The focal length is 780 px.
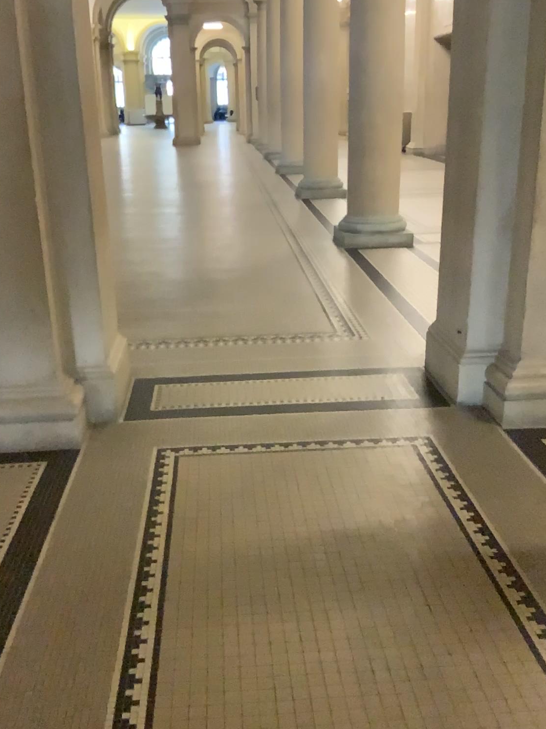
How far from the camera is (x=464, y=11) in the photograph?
3629 mm

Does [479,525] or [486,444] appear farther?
[486,444]

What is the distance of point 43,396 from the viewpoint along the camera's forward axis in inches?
136

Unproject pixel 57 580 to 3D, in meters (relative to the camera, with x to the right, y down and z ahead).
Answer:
(-0.69, 0.69, 2.49)

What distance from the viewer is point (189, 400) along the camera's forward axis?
3.96 m

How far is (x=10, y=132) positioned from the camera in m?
3.19

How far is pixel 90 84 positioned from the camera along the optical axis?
3658 mm

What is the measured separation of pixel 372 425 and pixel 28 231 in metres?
1.76

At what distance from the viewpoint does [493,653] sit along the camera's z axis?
2.13 meters

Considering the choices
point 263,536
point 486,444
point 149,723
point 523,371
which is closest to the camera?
point 149,723

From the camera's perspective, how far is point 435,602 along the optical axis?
2.36m

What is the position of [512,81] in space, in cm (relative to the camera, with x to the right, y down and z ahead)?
(103, -122, 338)

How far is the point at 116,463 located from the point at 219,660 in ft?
4.45

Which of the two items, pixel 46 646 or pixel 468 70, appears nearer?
pixel 46 646

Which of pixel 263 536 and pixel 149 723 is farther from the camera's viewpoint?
pixel 263 536

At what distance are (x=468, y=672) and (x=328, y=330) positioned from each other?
10.2 ft

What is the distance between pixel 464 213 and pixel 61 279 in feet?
6.42

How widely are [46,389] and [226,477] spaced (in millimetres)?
934

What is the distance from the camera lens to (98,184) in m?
3.78

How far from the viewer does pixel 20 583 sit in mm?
2474

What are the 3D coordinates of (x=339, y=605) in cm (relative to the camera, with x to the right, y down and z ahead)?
(20, 72, 235)

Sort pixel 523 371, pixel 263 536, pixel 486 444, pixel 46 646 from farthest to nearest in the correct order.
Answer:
pixel 523 371
pixel 486 444
pixel 263 536
pixel 46 646

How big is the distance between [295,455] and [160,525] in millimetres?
765
